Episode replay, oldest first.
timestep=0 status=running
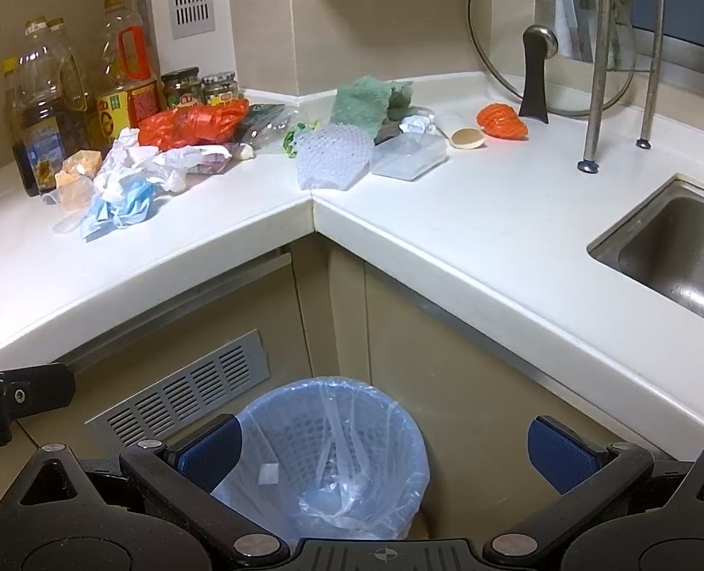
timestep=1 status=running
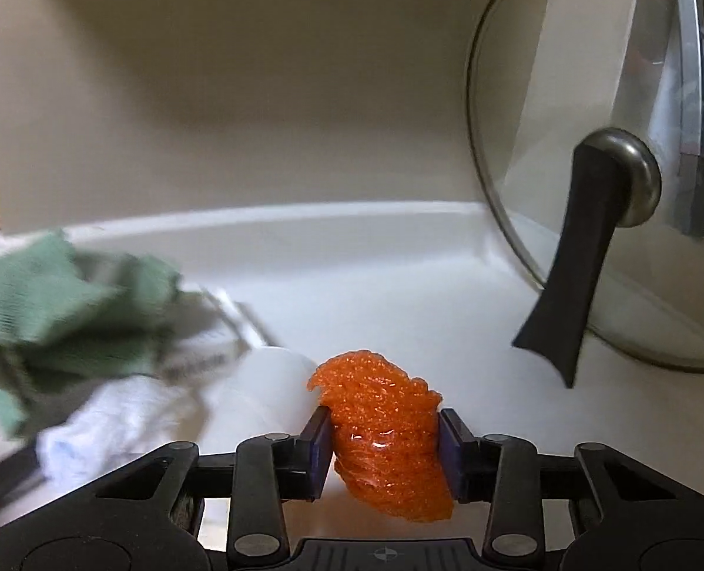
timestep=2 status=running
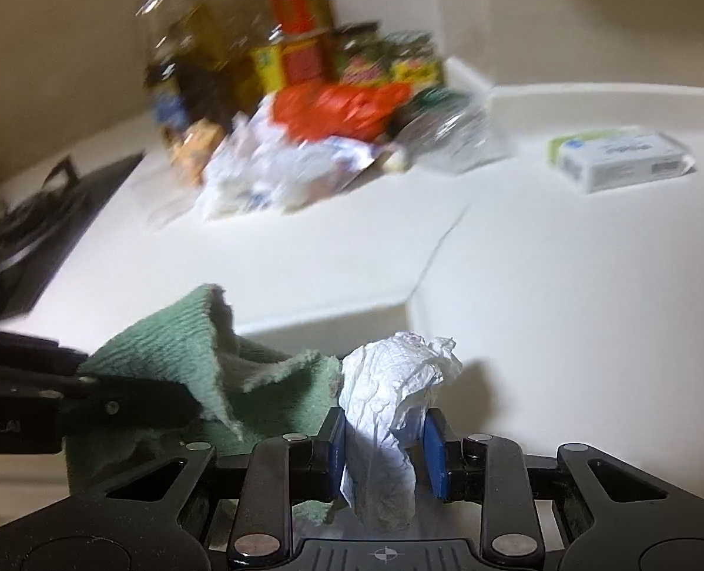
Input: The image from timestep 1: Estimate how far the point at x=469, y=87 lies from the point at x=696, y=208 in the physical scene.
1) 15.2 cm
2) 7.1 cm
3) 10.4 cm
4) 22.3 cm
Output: 4)
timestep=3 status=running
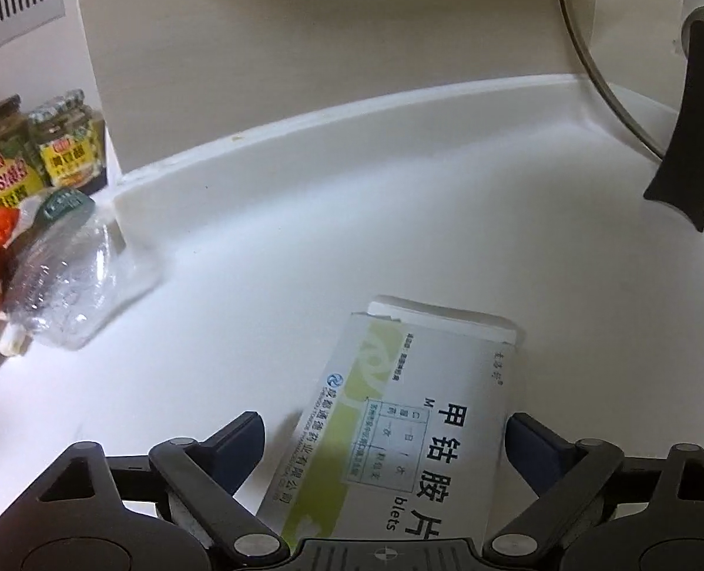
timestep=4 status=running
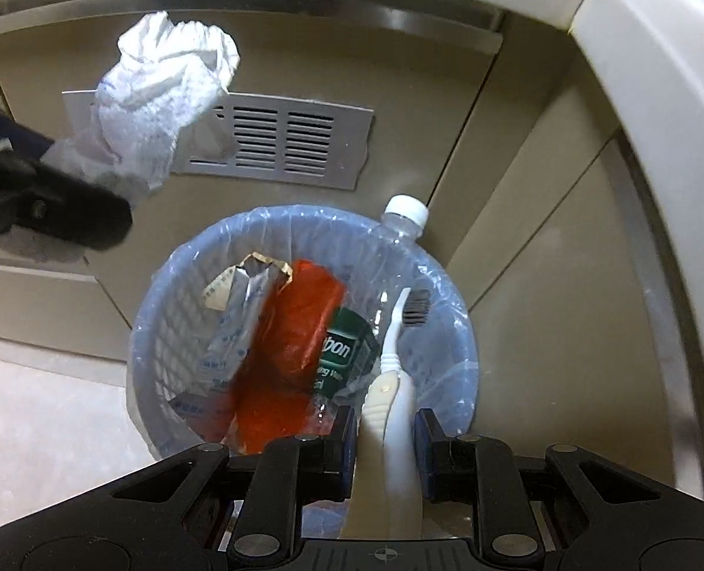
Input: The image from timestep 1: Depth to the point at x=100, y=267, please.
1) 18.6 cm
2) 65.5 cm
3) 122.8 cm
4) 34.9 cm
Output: 1)
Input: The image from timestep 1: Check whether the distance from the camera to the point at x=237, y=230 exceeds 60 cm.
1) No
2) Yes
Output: 1)
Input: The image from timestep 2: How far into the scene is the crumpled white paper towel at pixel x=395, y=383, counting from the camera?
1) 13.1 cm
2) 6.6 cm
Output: 1)
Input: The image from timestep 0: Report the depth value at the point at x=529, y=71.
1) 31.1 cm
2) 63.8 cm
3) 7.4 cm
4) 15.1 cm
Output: 2)
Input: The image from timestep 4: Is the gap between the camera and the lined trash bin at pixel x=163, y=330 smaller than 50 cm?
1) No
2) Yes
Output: 2)
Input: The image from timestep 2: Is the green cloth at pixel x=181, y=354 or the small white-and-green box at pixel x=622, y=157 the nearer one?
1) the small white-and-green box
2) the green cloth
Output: 2)
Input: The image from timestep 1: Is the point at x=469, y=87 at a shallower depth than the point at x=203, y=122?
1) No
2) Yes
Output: 1)
